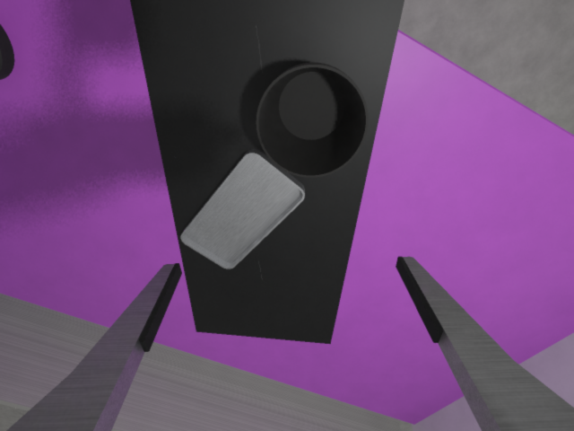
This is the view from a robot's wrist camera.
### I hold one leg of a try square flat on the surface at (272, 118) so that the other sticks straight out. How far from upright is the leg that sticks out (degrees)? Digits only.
76

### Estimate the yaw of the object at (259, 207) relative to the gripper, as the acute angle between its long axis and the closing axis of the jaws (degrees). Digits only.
49

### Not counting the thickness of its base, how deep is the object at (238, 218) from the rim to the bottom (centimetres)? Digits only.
1.3

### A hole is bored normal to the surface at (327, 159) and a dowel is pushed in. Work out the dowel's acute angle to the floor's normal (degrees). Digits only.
84

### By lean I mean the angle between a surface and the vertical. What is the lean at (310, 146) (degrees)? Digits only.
17

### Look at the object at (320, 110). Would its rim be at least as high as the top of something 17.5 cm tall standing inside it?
No

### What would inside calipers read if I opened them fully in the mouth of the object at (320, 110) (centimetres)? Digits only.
10.8

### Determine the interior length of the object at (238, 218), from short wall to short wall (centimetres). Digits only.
20.1

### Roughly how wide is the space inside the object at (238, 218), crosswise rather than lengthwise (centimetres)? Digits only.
9.8

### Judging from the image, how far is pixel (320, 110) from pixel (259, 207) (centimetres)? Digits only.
16.9

